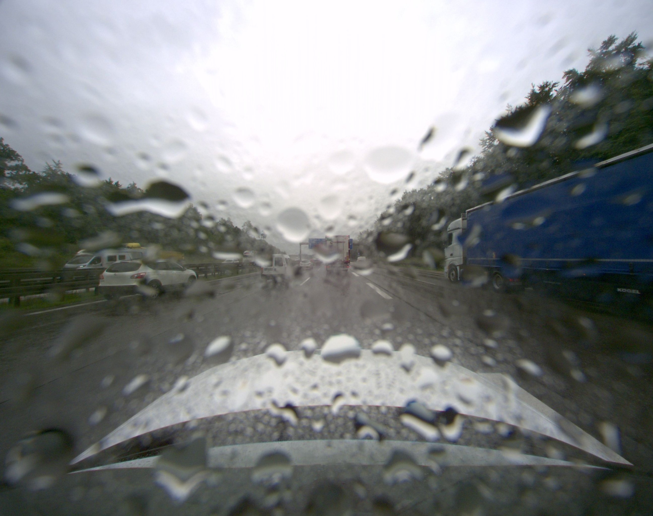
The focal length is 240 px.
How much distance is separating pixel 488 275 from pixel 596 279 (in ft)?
14.7

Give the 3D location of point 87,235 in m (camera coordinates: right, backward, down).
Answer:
(-46.70, -46.78, -4.03)

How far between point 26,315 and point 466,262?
17.1m

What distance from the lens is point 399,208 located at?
69.3 meters

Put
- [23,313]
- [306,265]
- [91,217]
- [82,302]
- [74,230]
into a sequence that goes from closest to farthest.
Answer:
[23,313] < [82,302] < [306,265] < [74,230] < [91,217]

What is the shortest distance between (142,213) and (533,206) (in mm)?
77814

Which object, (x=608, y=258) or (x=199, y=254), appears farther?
(x=199, y=254)

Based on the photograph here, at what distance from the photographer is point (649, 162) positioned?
538 centimetres

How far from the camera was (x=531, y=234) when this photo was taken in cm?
852

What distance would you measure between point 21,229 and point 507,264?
199ft

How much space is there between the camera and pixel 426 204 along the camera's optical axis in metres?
54.3

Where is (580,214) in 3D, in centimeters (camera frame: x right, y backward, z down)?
(699, -685, -115)

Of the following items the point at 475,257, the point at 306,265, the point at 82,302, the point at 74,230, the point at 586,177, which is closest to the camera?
the point at 586,177

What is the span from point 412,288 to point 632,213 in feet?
24.5

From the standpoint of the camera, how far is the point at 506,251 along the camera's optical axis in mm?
9832

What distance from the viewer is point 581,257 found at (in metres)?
6.84

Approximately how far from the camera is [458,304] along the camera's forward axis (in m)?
7.87

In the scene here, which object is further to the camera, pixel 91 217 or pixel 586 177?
pixel 91 217

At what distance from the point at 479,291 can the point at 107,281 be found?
47.8ft

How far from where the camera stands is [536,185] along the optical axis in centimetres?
834

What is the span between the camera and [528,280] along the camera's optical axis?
29.8 ft

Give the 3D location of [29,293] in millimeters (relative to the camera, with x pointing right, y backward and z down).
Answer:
(-9997, -8109, 1220)
